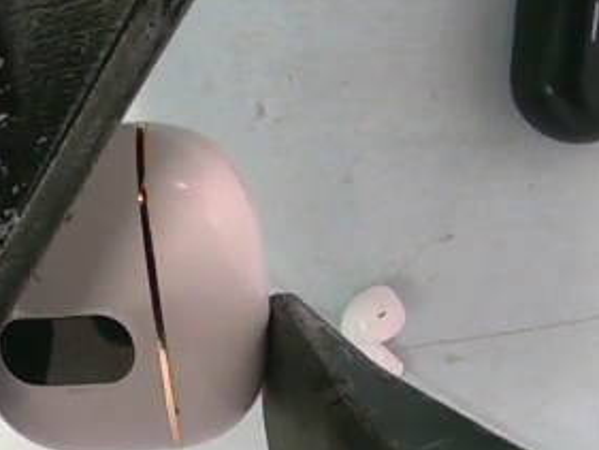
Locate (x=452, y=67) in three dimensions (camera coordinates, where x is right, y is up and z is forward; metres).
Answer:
(0.040, 0.043, 0.262)

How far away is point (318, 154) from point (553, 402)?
117mm

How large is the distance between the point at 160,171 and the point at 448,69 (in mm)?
160

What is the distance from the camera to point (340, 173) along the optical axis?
260mm

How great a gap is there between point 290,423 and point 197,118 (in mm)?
137

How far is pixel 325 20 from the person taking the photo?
24.6 cm

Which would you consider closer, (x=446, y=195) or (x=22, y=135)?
(x=22, y=135)

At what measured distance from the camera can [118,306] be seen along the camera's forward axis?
122 mm

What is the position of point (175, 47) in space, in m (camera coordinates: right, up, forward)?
(-0.032, 0.045, 0.234)

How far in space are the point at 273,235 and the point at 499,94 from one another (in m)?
0.074

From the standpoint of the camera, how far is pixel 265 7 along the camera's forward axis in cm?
23.9

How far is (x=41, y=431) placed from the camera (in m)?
0.131

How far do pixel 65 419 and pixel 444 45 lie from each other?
167mm

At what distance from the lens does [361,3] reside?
0.248 m

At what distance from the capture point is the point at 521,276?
29.0cm

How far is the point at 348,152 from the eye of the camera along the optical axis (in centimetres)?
25.9

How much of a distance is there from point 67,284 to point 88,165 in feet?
0.114

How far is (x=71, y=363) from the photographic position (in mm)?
127

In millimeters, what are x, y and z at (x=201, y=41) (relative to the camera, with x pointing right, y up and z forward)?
(-26, 47, 235)
